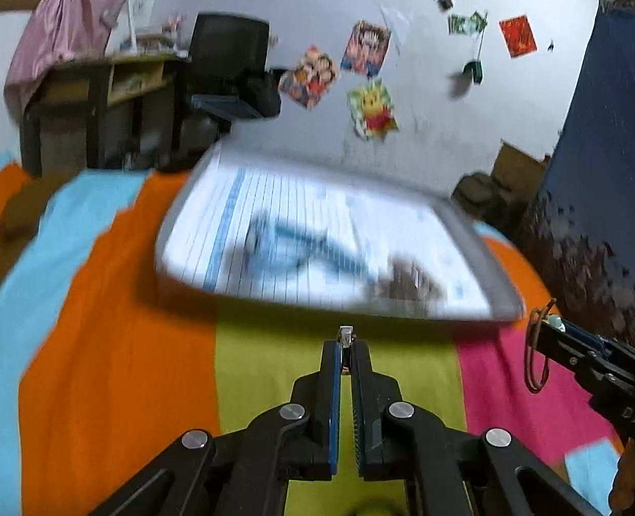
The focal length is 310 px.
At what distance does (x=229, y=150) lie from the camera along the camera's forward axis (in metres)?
0.379

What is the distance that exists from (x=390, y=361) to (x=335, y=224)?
0.162 metres

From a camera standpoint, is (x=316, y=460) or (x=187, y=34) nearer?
(x=316, y=460)

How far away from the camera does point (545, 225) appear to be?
3.149 feet

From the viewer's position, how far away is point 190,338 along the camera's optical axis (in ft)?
0.683

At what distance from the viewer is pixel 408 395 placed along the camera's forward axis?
0.235 meters

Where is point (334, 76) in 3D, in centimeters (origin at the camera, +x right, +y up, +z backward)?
(8.2, 113.5, -173.2)

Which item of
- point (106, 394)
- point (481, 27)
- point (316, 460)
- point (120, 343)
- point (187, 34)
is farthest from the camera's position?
point (481, 27)

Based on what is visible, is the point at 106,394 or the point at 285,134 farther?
the point at 285,134

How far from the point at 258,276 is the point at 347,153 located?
6.432 feet

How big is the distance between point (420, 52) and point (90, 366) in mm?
2218

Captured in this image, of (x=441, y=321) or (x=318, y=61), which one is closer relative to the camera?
(x=441, y=321)

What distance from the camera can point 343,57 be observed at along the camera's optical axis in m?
1.661

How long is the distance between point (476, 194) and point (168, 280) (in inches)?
53.53

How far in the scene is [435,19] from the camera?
151.6cm

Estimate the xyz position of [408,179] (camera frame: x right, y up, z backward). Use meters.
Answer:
(0.669, 0.588, -2.209)

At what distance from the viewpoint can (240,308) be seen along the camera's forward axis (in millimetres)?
216

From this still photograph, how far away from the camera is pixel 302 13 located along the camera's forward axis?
1460 millimetres

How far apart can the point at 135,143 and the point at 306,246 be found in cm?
201.0

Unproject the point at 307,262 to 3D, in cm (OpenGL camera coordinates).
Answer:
(-0.8, -0.4, -26.7)

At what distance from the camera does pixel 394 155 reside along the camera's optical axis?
6.871ft

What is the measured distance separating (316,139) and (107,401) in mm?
2007

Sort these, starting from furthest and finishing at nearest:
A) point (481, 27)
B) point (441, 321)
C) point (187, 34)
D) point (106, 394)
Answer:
point (481, 27), point (187, 34), point (441, 321), point (106, 394)
